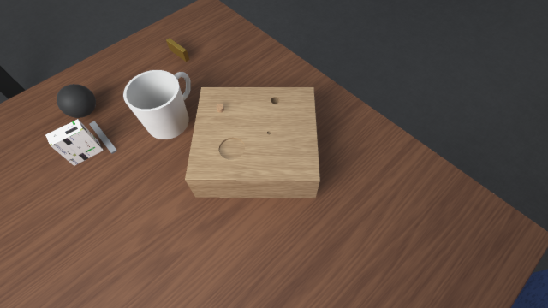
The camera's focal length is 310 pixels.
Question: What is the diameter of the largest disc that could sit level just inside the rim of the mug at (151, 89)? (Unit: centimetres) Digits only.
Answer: 8.8

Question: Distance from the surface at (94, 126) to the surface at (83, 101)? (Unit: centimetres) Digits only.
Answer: 5.2

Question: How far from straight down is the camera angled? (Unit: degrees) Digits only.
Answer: 31

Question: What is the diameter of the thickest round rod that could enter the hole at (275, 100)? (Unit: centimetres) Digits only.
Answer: 1.6

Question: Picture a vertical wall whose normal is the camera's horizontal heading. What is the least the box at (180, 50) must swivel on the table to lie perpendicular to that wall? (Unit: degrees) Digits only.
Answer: 46

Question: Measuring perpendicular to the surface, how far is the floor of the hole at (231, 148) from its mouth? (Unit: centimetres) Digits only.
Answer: 0.5

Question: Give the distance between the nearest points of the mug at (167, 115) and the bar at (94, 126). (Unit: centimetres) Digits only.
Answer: 6.7

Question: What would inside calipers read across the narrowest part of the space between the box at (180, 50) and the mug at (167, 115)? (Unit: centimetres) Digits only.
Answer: 10.9

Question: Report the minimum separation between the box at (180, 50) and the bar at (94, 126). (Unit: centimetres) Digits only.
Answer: 23.4

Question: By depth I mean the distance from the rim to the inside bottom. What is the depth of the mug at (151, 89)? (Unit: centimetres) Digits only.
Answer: 9.4

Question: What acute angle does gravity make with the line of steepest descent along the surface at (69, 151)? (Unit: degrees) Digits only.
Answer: 0

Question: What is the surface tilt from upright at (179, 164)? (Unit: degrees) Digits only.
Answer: 90

